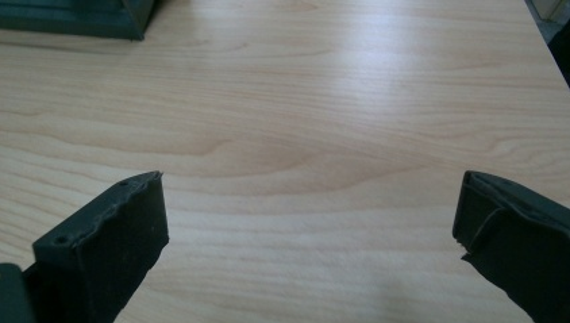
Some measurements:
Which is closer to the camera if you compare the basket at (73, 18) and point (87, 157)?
Point (87, 157)

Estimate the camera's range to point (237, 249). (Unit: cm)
13.4 centimeters

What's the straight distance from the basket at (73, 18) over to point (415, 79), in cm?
27.1 centimeters

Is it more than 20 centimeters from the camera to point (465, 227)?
No

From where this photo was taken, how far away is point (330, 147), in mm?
165 millimeters

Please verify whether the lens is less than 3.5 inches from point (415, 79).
No

